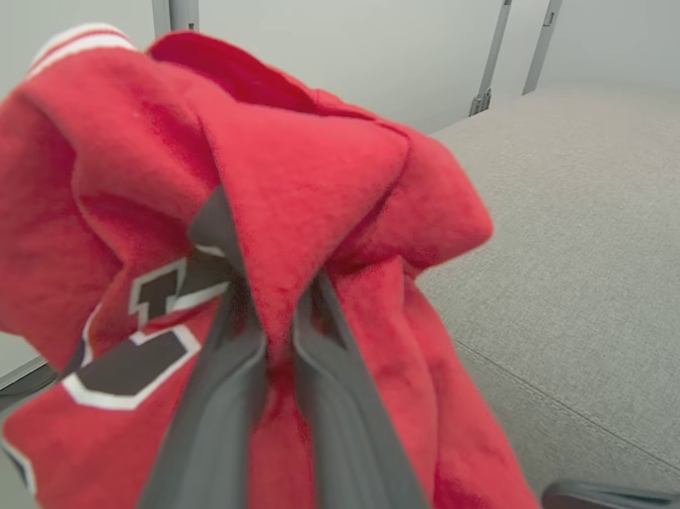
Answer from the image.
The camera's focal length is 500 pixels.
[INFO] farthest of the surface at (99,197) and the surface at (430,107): surface at (430,107)
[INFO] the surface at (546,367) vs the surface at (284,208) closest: surface at (284,208)
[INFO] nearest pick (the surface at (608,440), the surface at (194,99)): surface at (194,99)
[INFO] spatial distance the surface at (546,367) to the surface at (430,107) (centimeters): 105.4
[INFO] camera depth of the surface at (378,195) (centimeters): 9.8
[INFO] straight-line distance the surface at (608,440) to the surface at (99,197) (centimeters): 40.6
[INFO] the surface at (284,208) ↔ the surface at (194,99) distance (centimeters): 2.6
